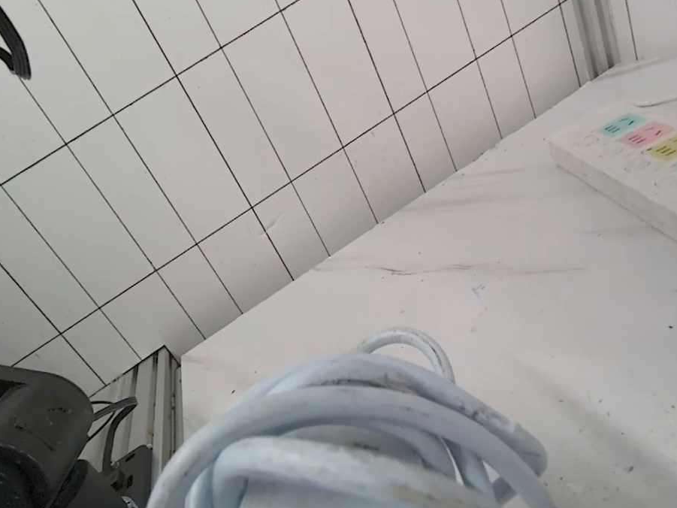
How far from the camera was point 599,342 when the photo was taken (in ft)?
1.070

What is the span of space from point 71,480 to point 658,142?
0.518m

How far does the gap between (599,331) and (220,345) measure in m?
0.419

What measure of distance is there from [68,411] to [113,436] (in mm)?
211

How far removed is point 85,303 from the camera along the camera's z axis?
24.57 inches

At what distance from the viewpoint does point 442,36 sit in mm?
685

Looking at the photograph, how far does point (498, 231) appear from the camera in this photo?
1.656ft

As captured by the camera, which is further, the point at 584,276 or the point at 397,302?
the point at 397,302

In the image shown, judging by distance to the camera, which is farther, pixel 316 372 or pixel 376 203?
pixel 376 203

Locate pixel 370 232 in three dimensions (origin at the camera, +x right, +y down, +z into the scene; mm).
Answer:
(41, -24, 657)

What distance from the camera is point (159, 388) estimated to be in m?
0.579

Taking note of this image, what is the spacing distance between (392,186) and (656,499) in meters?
0.526

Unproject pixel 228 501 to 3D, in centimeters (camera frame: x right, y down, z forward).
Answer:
(-2.2, 4.6, 9.8)

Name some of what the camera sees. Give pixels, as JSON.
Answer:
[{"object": "cord", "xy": [363, 400]}]

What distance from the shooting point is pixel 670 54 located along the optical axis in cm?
65.9

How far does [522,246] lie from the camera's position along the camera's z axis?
464 mm

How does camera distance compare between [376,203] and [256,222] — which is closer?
[256,222]

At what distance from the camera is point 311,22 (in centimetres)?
62.9
